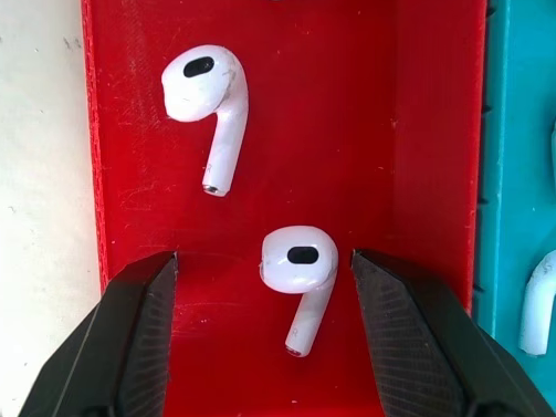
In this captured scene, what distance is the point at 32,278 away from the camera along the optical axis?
4.18 inches

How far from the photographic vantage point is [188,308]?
11.0 centimetres

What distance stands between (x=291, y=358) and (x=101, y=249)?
56 millimetres

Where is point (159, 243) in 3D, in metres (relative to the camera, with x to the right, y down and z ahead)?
(-0.030, 0.009, 0.106)

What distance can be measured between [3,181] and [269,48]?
2.86 inches

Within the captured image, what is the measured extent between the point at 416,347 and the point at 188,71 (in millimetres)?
71

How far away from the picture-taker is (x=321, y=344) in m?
0.114

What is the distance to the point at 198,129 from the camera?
0.343ft

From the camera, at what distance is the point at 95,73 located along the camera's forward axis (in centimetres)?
10.2

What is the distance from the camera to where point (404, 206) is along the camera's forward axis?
0.361ft

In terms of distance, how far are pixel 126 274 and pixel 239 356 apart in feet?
0.136

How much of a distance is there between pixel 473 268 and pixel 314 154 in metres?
0.044

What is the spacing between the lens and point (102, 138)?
0.103m

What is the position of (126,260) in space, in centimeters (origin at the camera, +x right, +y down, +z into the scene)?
(-3.8, 1.3, 10.6)

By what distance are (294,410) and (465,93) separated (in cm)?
8.5

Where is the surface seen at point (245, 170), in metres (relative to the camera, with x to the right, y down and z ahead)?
(-0.008, -0.009, 0.106)

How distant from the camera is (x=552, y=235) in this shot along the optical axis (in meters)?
0.110

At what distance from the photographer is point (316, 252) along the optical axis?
9.9 centimetres
